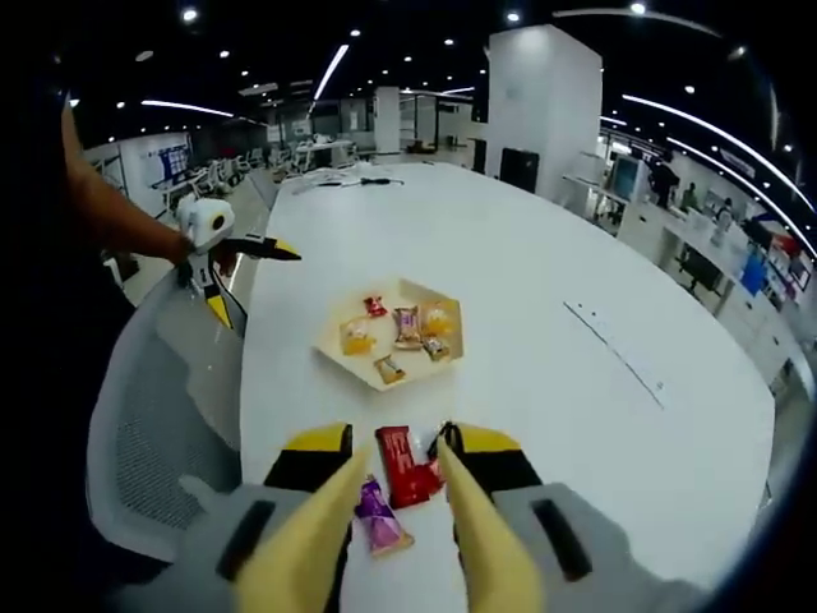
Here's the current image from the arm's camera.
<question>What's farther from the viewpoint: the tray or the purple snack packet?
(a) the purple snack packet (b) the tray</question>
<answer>(b)</answer>
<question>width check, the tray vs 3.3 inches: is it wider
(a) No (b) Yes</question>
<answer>(b)</answer>
